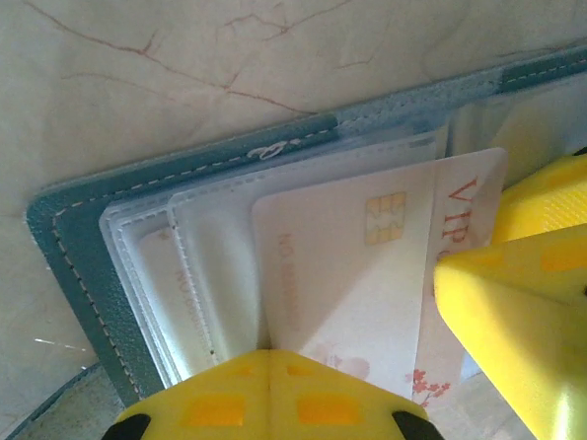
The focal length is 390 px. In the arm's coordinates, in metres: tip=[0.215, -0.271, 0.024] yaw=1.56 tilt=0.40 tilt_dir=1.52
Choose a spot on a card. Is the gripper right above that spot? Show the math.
Card: at (350, 272)
Where the gripper would land: (255, 345)
Gap right in the image ≈ 0.021 m
Gap up in the image ≈ 0.023 m
Image right, in the arm's axes = (cos(yaw), sin(yaw)) = (cos(1.56), sin(1.56)) = (0.011, 1.000)
Image up, in the arm's axes = (-sin(yaw), cos(yaw)) = (-1.000, 0.011)
Move = gap right × image right + gap up × image up = 0.021 × (0.011, 1.000) + 0.023 × (-1.000, 0.011) = (-0.023, 0.021) m
Goal = tip + move = (0.215, -0.271) + (-0.023, 0.021) = (0.192, -0.250) m
Distance to move = √((-0.023)² + 0.021²) = 0.031 m
Lined up (within 0.02 m)? 0.031 ≥ 0.02, so no
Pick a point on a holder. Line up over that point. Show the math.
Holder: at (64, 253)
Where the gripper would land: (255, 345)
Gap right in the image ≈ -0.037 m
Gap up in the image ≈ 0.038 m
Image right, in the arm's axes = (cos(yaw), sin(yaw)) = (cos(1.56), sin(1.56)) = (0.011, 1.000)
Image up, in the arm's axes = (-sin(yaw), cos(yaw)) = (-1.000, 0.011)
Move = gap right × image right + gap up × image up = -0.037 × (0.011, 1.000) + 0.038 × (-1.000, 0.011) = (-0.038, -0.037) m
Goal = tip + move = (0.215, -0.271) + (-0.038, -0.037) = (0.177, -0.308) m
Distance to move = √((-0.038)² + (-0.037)²) = 0.053 m
Lined up to begin with (within 0.02 m)? 0.053 ≥ 0.02, so no
